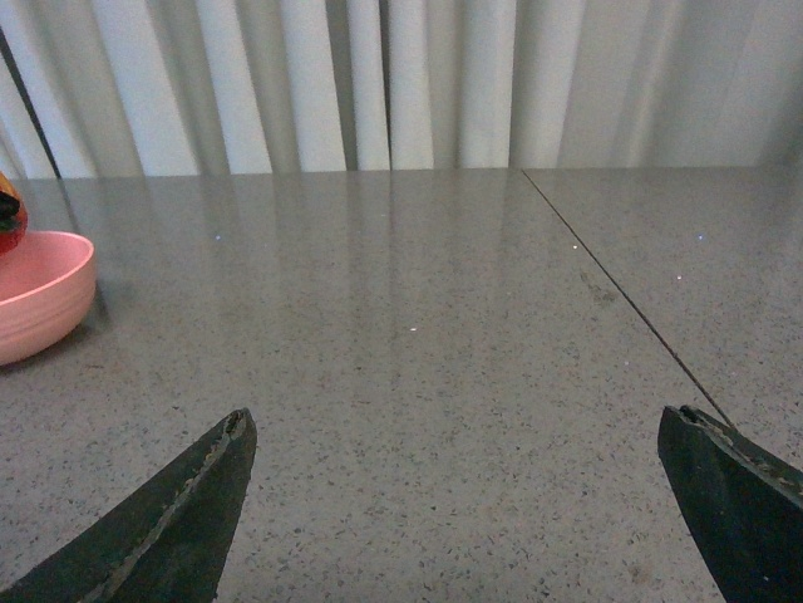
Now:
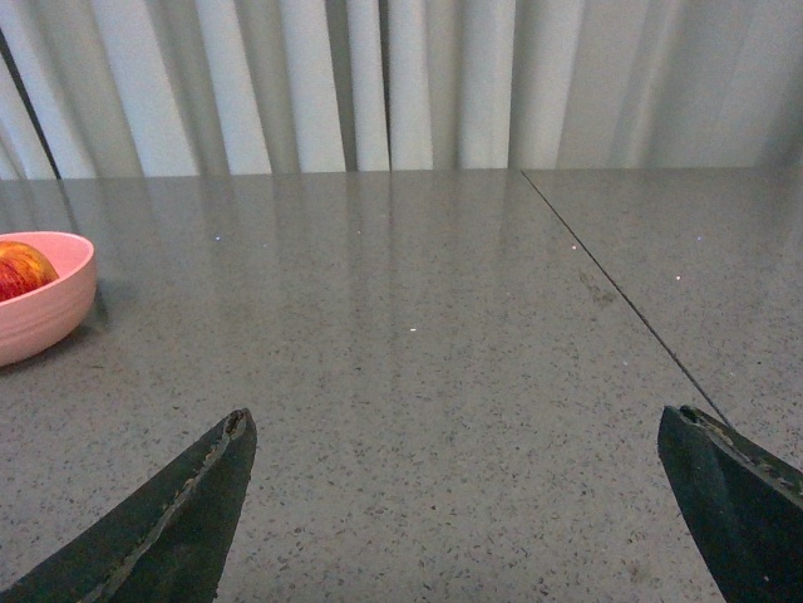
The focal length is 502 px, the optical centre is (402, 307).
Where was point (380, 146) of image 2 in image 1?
[381, 145]
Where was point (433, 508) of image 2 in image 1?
[433, 508]
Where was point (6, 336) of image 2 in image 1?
[6, 335]
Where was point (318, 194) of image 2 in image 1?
[318, 193]
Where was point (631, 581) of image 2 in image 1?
[632, 581]
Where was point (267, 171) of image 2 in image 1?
[268, 170]
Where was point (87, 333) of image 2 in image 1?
[86, 332]
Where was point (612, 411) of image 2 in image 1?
[614, 411]
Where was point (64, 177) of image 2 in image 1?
[65, 177]
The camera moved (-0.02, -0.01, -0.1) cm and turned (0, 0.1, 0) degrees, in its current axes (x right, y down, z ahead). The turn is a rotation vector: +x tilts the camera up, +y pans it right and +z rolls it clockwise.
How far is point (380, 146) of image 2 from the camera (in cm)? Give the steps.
Match in image 1: (381, 145)
Lens distortion: small
With the camera's turn undone = (381, 145) rotated by (0, -0.1, 0) degrees = (380, 145)
Disparity in y = 145 - 146 = -1 px, too small to triangulate
Depth: about 71.2 cm
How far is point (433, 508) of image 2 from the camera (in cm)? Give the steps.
Match in image 1: (433, 508)
Lens distortion: small
With the camera's turn undone = (433, 508) rotated by (0, -0.1, 0) degrees = (432, 508)
Disparity in x = 432 - 433 = -1 px, too small to triangulate
Depth: about 22.8 cm
